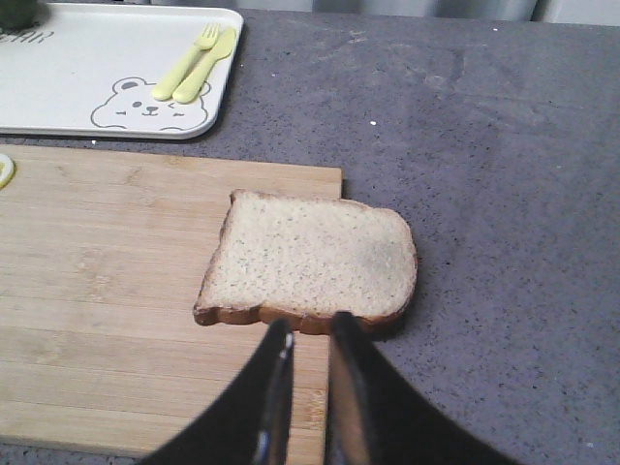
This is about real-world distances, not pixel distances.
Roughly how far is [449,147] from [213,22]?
0.348 m

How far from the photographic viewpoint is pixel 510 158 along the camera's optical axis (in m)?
0.448

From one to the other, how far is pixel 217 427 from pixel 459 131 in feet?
1.492

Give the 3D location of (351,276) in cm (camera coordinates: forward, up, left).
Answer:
(31.5, -3.6, -2.9)

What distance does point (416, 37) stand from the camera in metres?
0.609

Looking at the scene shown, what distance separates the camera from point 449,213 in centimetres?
39.9

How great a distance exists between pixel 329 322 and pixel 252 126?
249 mm

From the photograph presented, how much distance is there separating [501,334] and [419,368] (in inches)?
2.50

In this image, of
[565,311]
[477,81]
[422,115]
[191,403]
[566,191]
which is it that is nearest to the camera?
[191,403]

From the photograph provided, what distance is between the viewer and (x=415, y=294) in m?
0.344

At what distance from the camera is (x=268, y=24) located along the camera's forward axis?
625 mm

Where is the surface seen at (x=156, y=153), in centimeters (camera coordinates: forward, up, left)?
(44.5, 6.3, 14.0)

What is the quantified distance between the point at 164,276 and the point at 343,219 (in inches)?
5.23

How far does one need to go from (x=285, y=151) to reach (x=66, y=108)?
0.746 ft

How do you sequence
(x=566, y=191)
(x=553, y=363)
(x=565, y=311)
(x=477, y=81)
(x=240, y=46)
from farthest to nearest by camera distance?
(x=240, y=46)
(x=477, y=81)
(x=566, y=191)
(x=565, y=311)
(x=553, y=363)

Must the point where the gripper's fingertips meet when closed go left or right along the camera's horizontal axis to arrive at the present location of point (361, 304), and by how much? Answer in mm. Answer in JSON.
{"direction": "right", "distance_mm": 32}

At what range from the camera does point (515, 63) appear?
56.6cm

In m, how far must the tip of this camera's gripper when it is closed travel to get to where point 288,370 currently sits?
0.028

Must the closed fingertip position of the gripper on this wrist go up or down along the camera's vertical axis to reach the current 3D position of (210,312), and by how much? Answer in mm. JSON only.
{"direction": "down", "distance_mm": 25}

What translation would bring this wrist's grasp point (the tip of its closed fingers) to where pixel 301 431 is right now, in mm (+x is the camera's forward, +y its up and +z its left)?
(147, -83, 6)

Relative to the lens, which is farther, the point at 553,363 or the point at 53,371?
the point at 553,363

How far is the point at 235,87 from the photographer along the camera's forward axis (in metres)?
0.522

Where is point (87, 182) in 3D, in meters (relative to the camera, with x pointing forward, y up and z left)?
(0.392, 0.032, 0.179)

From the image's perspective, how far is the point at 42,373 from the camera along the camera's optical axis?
0.283 meters

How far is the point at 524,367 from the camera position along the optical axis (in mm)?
307

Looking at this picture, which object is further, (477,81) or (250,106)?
(477,81)

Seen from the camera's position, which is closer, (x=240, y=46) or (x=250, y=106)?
(x=250, y=106)
